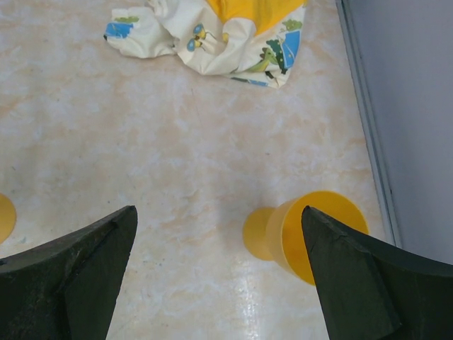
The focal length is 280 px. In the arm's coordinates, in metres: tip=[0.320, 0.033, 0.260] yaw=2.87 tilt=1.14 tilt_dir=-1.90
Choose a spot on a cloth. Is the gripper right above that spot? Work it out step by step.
Cloth: pixel (241, 40)
Where the gripper would land: (198, 232)
Gap right in the image ~ 0.045 m
Gap up in the image ~ 0.245 m
Image right, in the arm's axes = (cos(yaw), sin(yaw)) = (cos(2.87), sin(2.87)) = (-0.963, 0.268)
Image up, in the arm's axes = (-sin(yaw), cos(yaw)) = (-0.268, -0.963)
Move = gap right * image right + gap up * image up = 0.045 * (-0.963, 0.268) + 0.245 * (-0.268, -0.963) = (-0.109, -0.224) m
Target = tip + move = (0.320, 0.033) + (-0.109, -0.224) = (0.211, -0.191) m
Length of the move = sqrt((-0.109)**2 + (-0.224)**2) = 0.249 m
Lined up (within 0.02 m)? 0.249 >= 0.02, so no
